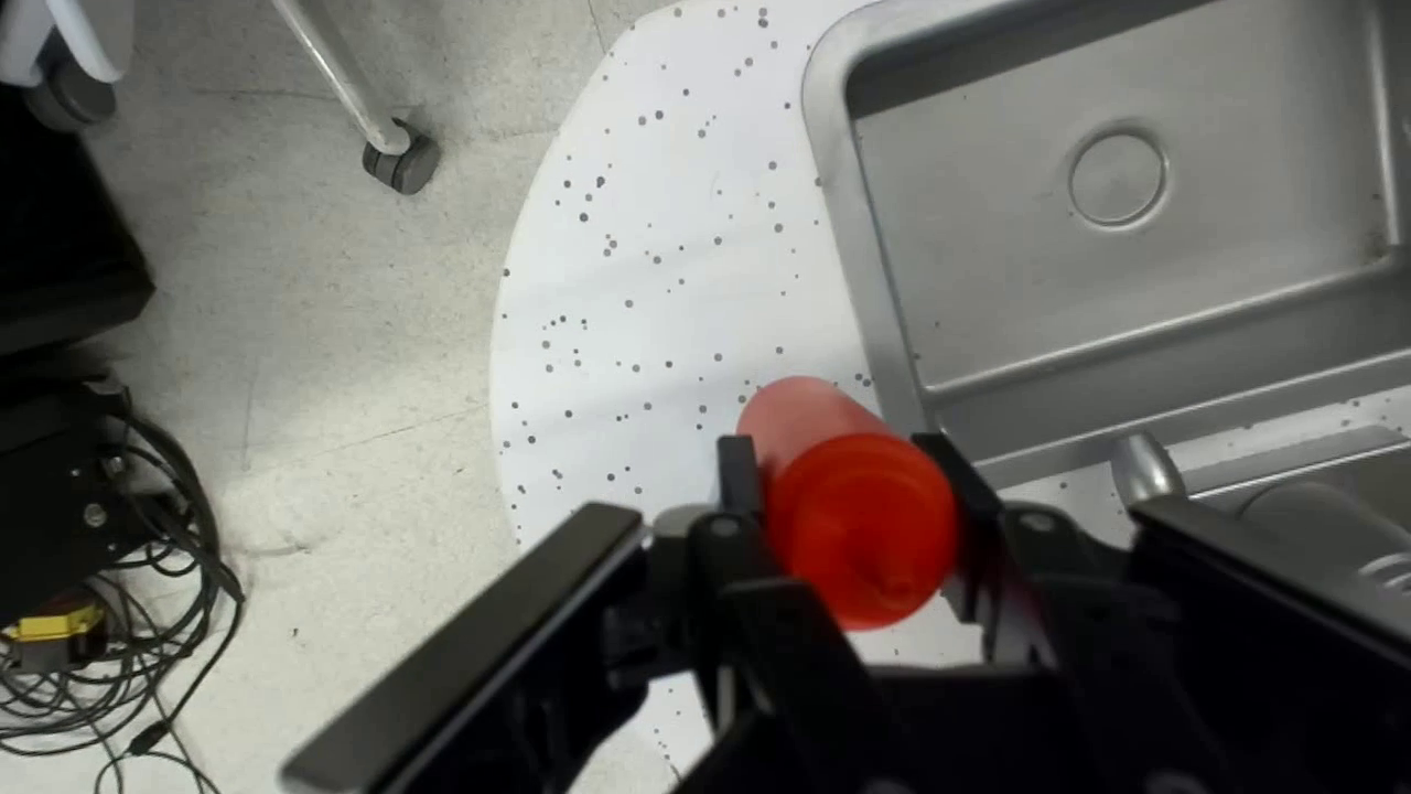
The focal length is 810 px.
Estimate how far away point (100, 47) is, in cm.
42.0
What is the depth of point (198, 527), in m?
0.96
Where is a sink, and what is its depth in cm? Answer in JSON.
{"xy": [991, 254], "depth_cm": 35.2}
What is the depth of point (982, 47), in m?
0.33
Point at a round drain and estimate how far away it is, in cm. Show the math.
Location: (1117, 178)
Edge pixels: (1092, 137), (1141, 218)
Apparent span = √((1141 - 1092)² + (218 - 137)²) = 95 px
True span ≈ 4.1 cm
Distance from the camera = focal length × true span / apparent span = 810 × 4.1 / 95 = 35.0 cm
